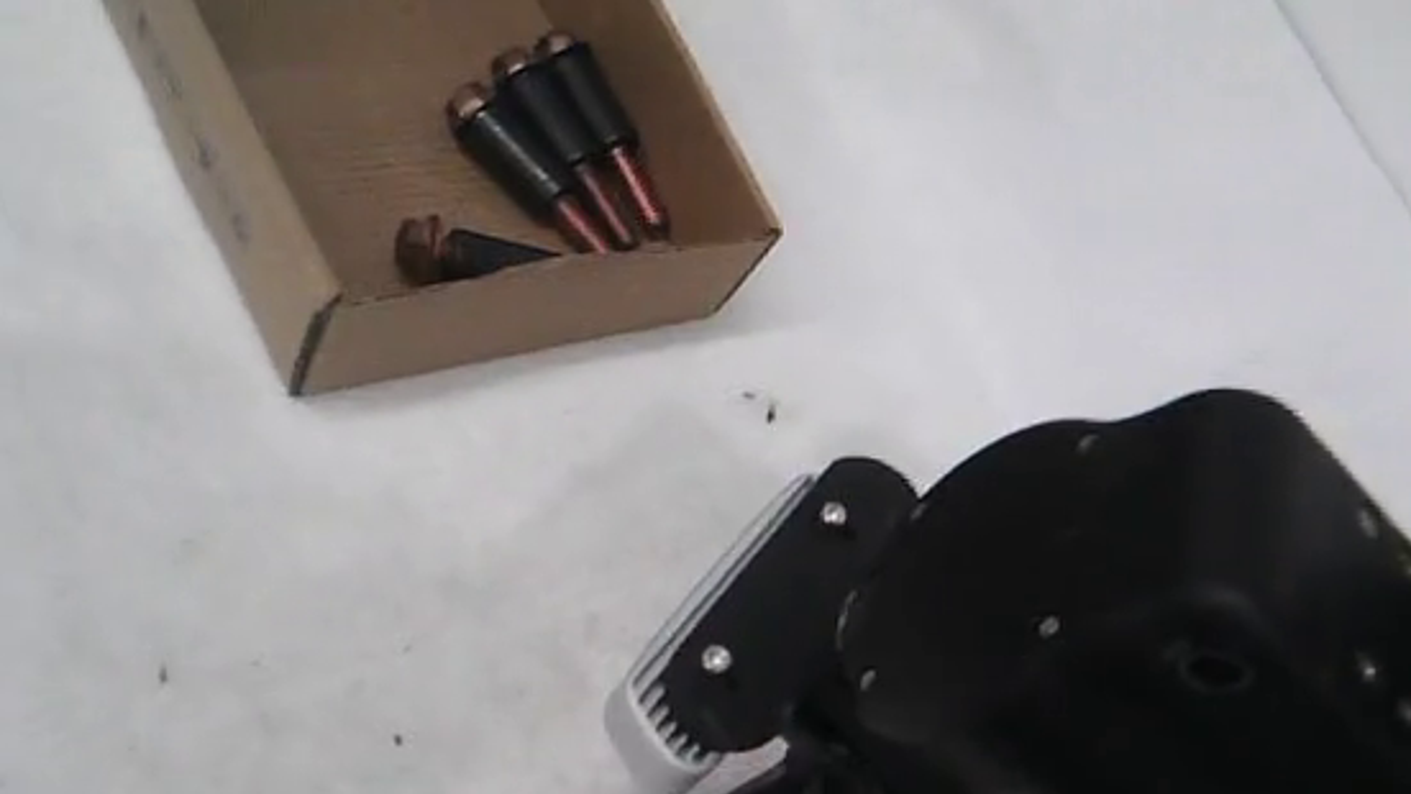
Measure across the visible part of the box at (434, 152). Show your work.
True span ≈ 15.5 cm
Opposite edges: (194, 200), (709, 98)
Span in pixels = √((709 - 194)² + (200 - 98)²) = 525 px
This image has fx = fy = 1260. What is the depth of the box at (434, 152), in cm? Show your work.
Depth = focal length · true span / span in pixels = 1260 · 15.5 / 525 = 37.2 cm
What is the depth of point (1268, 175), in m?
0.64
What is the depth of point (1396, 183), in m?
0.71
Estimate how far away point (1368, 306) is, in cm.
63.8
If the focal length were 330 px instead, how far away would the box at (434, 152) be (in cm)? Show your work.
Depth = focal length · true span / span in pixels = 330 · 15.5 / 525 = 9.7 cm
